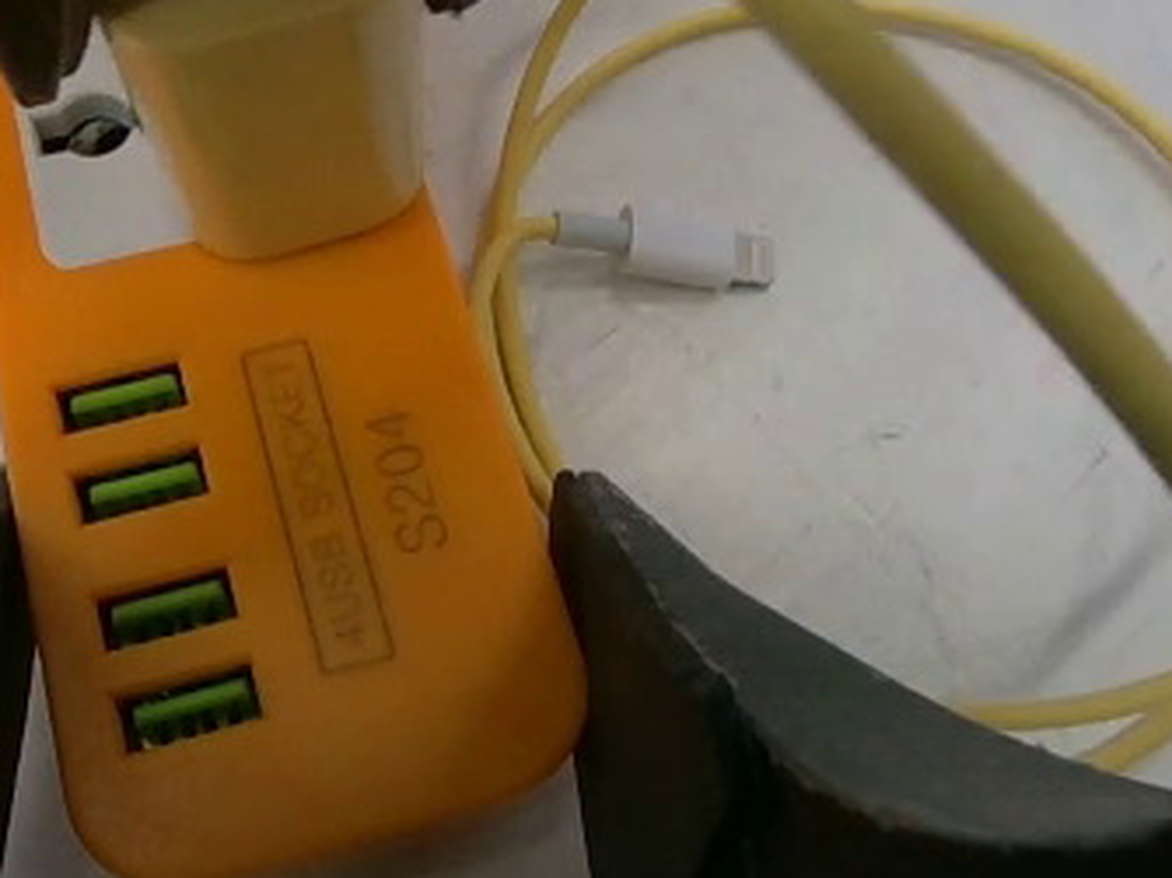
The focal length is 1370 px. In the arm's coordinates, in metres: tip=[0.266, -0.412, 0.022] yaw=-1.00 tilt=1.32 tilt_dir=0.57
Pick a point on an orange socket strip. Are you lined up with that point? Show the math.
Orange socket strip: pixel (348, 327)
Going straight down, the gripper lands at: (311, 509)
Gap right in the image ≈ 0.004 m
Gap up in the image ≈ 0.012 m
Image right, in the arm's axes = (cos(yaw), sin(yaw)) = (cos(-1.00), sin(-1.00)) = (0.540, -0.841)
Image up, in the arm's axes = (-sin(yaw), cos(yaw)) = (0.841, 0.540)
Move = gap right * image right + gap up * image up = 0.004 * (0.540, -0.841) + 0.012 * (0.841, 0.540) = (0.012, 0.003) m
Target = tip + move = (0.266, -0.412) + (0.012, 0.003) = (0.278, -0.409) m
Length of the move = sqrt(0.012^2 + 0.003^2) = 0.012 m
Lined up (within 0.02 m)? 0.012 < 0.02, so yes
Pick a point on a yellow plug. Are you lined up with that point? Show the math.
Yellow plug: pixel (264, 29)
Going straight down, the gripper lands at: (311, 509)
Gap right in the image ≈ -0.002 m
Gap up in the image ≈ 0.017 m
Image right, in the arm's axes = (cos(yaw), sin(yaw)) = (cos(-1.00), sin(-1.00)) = (0.540, -0.841)
Image up, in the arm's axes = (-sin(yaw), cos(yaw)) = (0.841, 0.540)
Move = gap right * image right + gap up * image up = -0.002 * (0.540, -0.841) + 0.017 * (0.841, 0.540) = (0.013, 0.011) m
Target = tip + move = (0.266, -0.412) + (0.013, 0.011) = (0.279, -0.401) m
Length of the move = sqrt(0.013^2 + 0.011^2) = 0.017 m
Lined up (within 0.02 m)? 0.017 < 0.02, so yes
